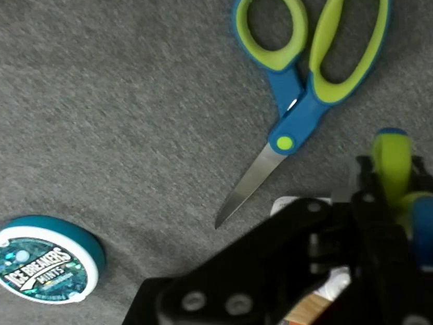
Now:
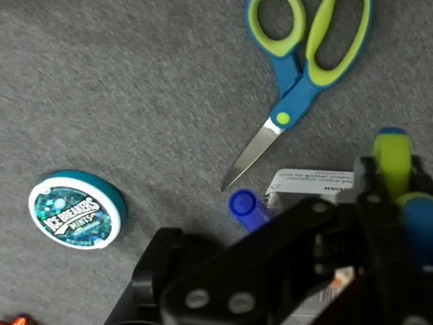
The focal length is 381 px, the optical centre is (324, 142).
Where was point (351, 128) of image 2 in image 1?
[366, 149]
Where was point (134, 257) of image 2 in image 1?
[120, 305]
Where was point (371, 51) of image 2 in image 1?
[388, 58]
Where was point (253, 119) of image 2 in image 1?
[248, 145]
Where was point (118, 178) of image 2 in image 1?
[90, 221]
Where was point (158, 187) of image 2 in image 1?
[139, 228]
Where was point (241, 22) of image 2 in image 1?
[228, 30]
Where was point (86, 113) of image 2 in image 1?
[45, 148]
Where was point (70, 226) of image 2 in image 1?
[38, 280]
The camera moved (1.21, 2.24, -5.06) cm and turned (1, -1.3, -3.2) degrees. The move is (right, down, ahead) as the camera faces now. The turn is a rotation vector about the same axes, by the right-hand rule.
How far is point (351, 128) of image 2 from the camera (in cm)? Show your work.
In image 1: (366, 149)
Lens distortion: small
With the camera's turn undone = (366, 149) rotated by (-1, 1.3, 3.2) degrees = (374, 158)
Disparity in y = 158 - 128 = 30 px
Pixels from centre = 158 - 142 = 16 px
Depth = (focal length * move down - pixels from centre * move ahead) / disparity = (381 * 2.24 - 16 * (-5.06)) / 30 = (853.44 - (-80.96)) / 30 = 934.4 / 30 = 31.1 cm
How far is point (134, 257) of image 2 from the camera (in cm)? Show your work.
In image 1: (120, 305)
Lens distortion: small
With the camera's turn undone = (120, 305) rotated by (-1, 1.3, 3.2) degrees = (121, 300)
Disparity in y = 300 - 257 = 43 px
Pixels from centre = 300 - 142 = 158 px
Depth = (focal length * move down - pixels from centre * move ahead) / disparity = (381 * 2.24 - 158 * (-5.06)) / 43 = (853.44 - (-799.48)) / 43 = 1652.92 / 43 = 38.4 cm
